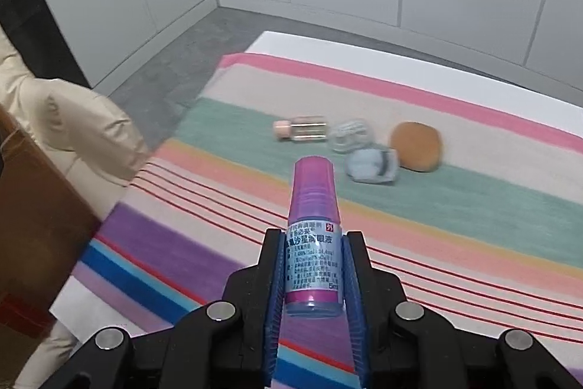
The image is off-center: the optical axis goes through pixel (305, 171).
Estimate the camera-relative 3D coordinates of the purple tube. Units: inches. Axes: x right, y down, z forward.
(0.1, 1.2, 4.2)
